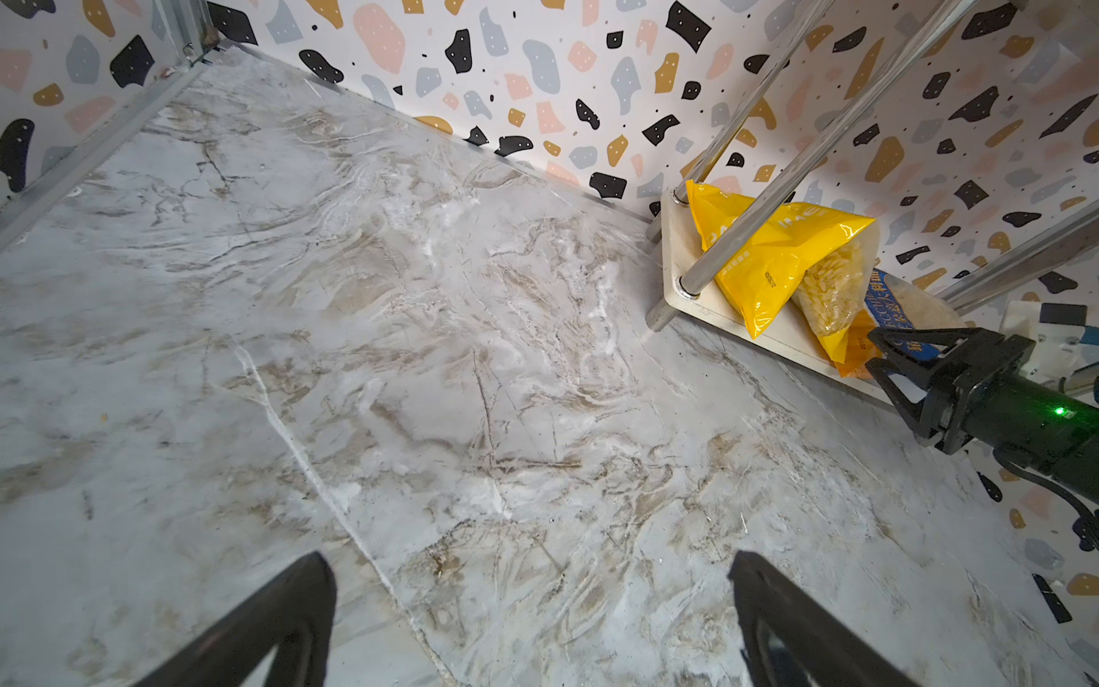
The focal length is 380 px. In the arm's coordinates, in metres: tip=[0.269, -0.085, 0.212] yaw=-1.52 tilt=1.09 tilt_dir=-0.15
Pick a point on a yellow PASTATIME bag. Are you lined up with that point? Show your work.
Yellow PASTATIME bag: at (803, 232)
Where the gripper would land if lowered straight down: (424, 620)
Gap right in the image ≈ 0.301 m
Gap up in the image ≈ 0.306 m
Image right, in the arm's axes = (cos(yaw), sin(yaw)) = (cos(-1.52), sin(-1.52)) = (0.051, -0.999)
Image up, in the arm's axes = (-sin(yaw), cos(yaw)) = (0.999, 0.051)
Move = gap right × image right + gap up × image up = 0.301 × (0.051, -0.999) + 0.306 × (0.999, 0.051) = (0.321, -0.285) m
Target = tip + move = (0.269, -0.085) + (0.321, -0.285) = (0.590, -0.370) m
Distance to move = √(0.321² + (-0.285)²) = 0.429 m
Lined up (within 0.02 m)? 0.429 ≥ 0.02, so no
